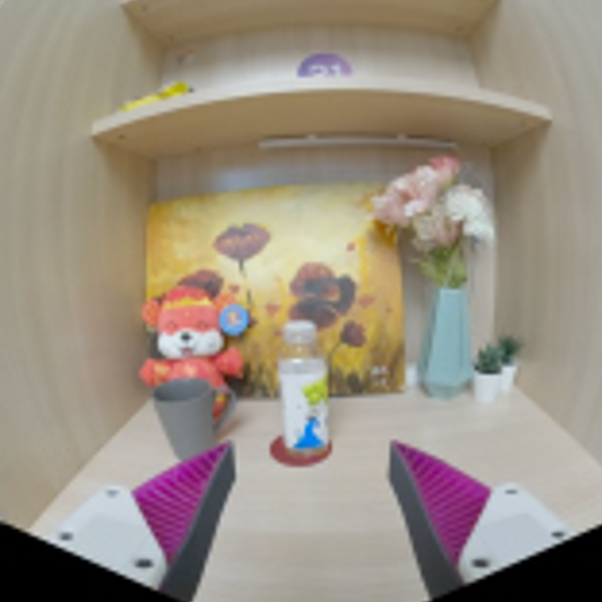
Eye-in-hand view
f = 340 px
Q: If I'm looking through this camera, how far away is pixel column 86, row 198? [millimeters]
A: 438 millimeters
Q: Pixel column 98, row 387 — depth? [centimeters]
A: 46.1 centimeters
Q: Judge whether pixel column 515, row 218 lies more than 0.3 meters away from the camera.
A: yes
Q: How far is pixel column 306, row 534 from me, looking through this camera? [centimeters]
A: 28.8 centimeters
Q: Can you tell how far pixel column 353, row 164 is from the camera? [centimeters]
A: 64.2 centimeters
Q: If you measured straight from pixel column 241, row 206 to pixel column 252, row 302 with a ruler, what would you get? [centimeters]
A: 18.9 centimeters
